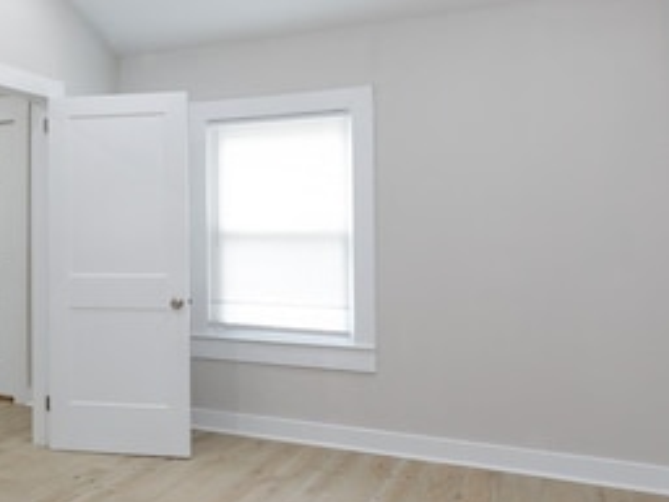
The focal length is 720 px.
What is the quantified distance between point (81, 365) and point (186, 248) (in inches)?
34.3

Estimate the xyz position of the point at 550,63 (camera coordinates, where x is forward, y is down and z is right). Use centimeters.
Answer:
(389, -93, 100)

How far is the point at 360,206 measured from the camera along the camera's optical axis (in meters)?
4.12

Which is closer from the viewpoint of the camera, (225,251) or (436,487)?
(436,487)

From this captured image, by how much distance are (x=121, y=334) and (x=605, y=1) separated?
2900mm

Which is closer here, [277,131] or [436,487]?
[436,487]

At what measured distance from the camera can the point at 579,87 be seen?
3858 millimetres

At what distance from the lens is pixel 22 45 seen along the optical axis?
11.5ft

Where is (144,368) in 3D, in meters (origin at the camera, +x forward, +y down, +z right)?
(3.79, 0.63, -1.03)

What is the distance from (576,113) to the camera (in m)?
3.86

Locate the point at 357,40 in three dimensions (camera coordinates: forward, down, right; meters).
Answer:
(4.12, -1.17, 0.09)

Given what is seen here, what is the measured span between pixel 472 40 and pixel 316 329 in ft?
5.79

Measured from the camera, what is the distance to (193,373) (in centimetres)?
440

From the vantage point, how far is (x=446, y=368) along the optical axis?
4050 mm

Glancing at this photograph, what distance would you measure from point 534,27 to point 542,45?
0.33 feet

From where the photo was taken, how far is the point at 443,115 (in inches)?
158

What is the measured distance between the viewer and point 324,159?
4.24 m

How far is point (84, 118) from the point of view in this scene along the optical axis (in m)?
3.75

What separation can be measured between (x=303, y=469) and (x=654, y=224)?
201 cm

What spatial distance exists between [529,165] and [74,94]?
8.12 feet
